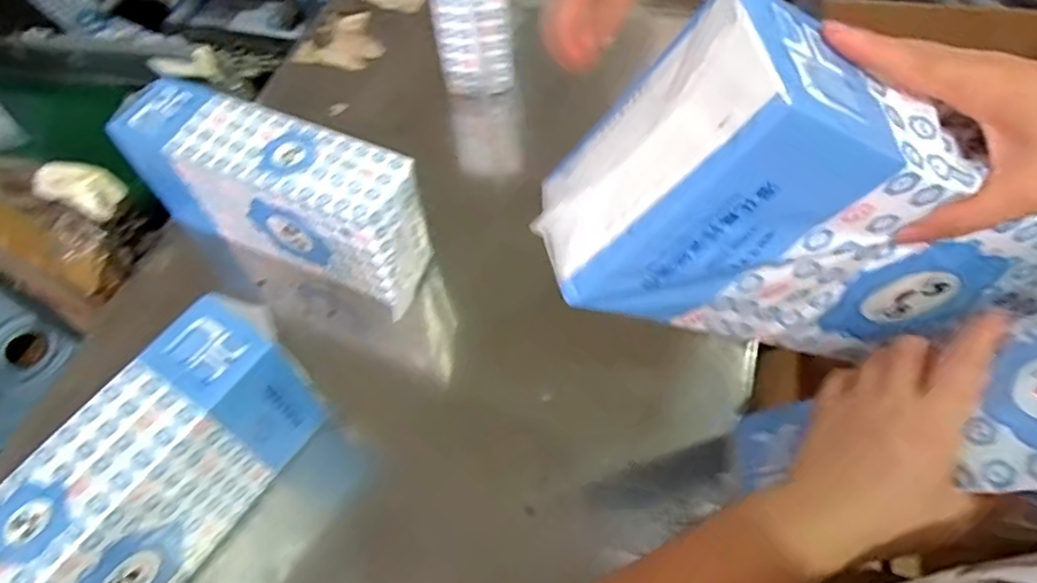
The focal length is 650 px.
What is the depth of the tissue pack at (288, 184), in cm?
72.4
